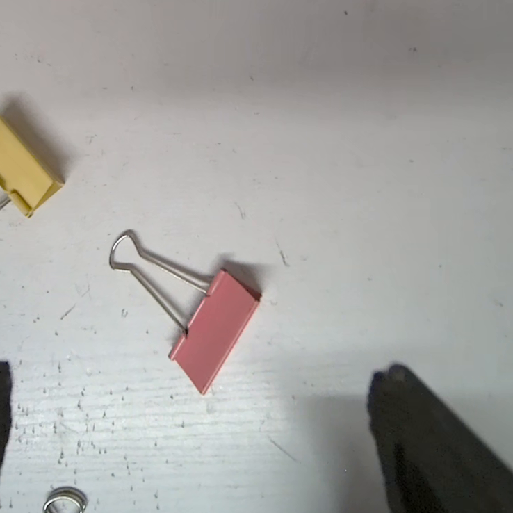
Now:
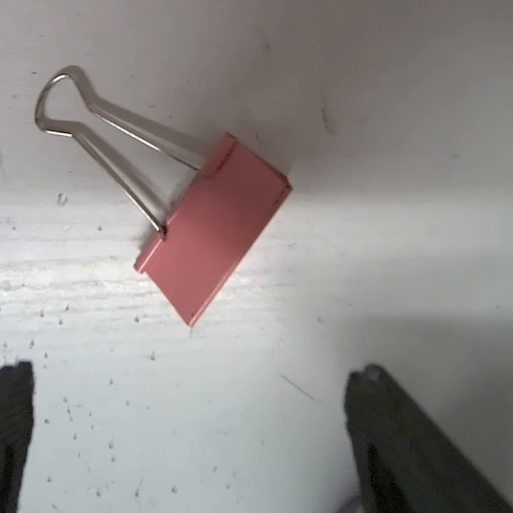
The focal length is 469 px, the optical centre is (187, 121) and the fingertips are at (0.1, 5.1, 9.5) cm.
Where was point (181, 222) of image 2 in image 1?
[195, 325]
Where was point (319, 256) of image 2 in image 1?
[288, 350]
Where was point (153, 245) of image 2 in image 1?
[180, 342]
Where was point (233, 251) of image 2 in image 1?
[226, 343]
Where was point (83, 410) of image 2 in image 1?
[137, 466]
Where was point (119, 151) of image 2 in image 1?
[157, 282]
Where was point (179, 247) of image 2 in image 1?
[195, 342]
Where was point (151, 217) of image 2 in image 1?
[178, 324]
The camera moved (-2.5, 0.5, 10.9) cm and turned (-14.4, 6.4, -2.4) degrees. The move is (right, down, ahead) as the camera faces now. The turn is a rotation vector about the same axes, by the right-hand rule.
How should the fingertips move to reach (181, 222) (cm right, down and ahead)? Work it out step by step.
In image 1: (195, 325)
Lens distortion: small
With the camera's turn undone = (195, 325) rotated by (14.4, -6.4, 2.4) degrees = (138, 196)
Disparity in x = 138 - 181 = -43 px
Pixels from centre = 138 - 187 = -49 px
Depth = (focal length * move right - pixels from centre * move ahead) / disparity = (469 * (-2.5) - (-49) * 10.9) / (-43) = (-1172.5 - (-534.1)) / (-43) = -638.4 / (-43) = 14.8 cm
Right of the camera ~ -0.2 cm
Down from the camera ~ 3.0 cm
Offset = (right, down, depth) - fingertips = (-0.2, 3.0, 14.8) - (0.1, 5.1, 9.5) = (-0.3, -2.1, 5.3) cm
Is that point where the fingertips would close? no
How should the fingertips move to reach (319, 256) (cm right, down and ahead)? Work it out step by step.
In image 1: (288, 350)
Lens distortion: small
With the camera's turn undone = (288, 350) rotated by (14.4, -6.4, 2.4) degrees = (222, 218)
Disparity in x = 222 - 319 = -97 px
Pixels from centre = 222 - 187 = 35 px
Depth = (focal length * move right - pixels from centre * move ahead) / disparity = (469 * (-2.5) - 35 * 10.9) / (-97) = (-1172.5 - 381.5) / (-97) = -1554 / (-97) = 16.0 cm
Right of the camera ~ 4.5 cm
Down from the camera ~ 4.3 cm
Offset = (right, down, depth) - fingertips = (4.5, 4.3, 16.0) - (0.1, 5.1, 9.5) = (4.4, -0.8, 6.5) cm
Is that point where the fingertips would close? no
